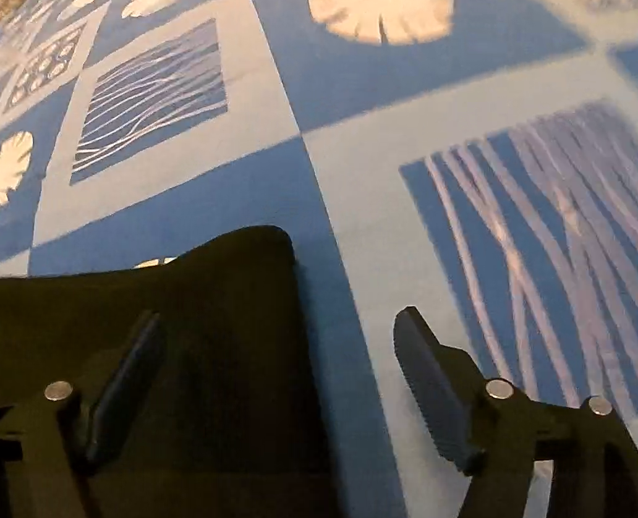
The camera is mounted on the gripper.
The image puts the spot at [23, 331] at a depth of 17.7 cm.
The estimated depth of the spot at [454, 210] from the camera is 17.1 cm.
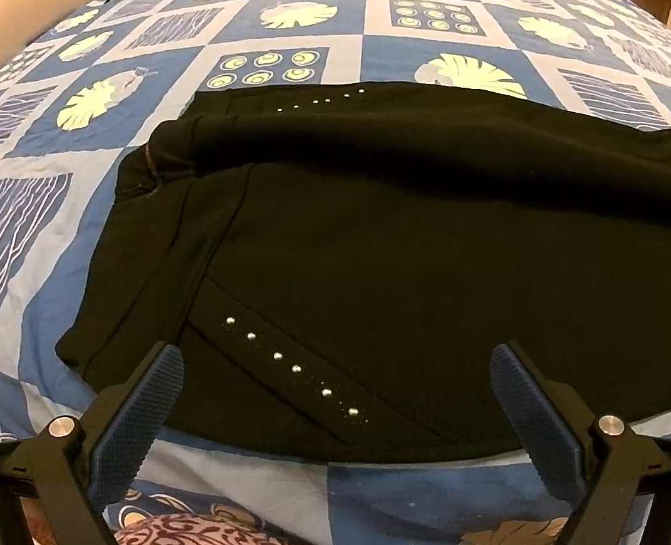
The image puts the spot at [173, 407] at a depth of 17.5 cm.
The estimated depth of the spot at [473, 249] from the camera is 22.1 cm.
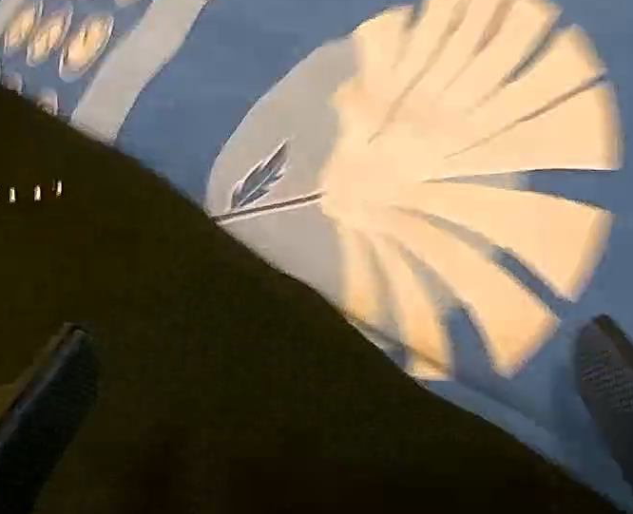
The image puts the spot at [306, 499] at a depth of 13.4 cm.
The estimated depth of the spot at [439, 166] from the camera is 16.9 cm.
